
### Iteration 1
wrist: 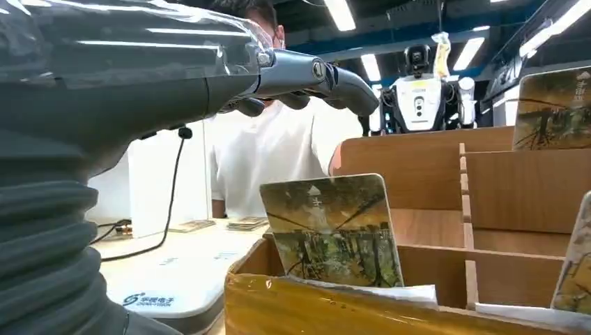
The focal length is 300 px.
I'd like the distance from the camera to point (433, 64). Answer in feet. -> 6.5

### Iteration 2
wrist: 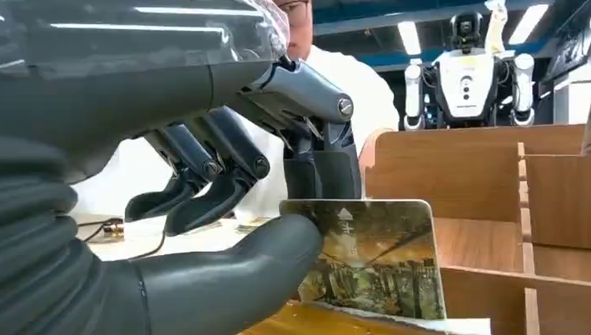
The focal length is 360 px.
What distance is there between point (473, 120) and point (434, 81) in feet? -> 1.0
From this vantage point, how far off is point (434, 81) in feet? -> 6.5
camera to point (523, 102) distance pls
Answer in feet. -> 6.0
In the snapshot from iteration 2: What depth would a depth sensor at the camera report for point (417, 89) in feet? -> 6.6
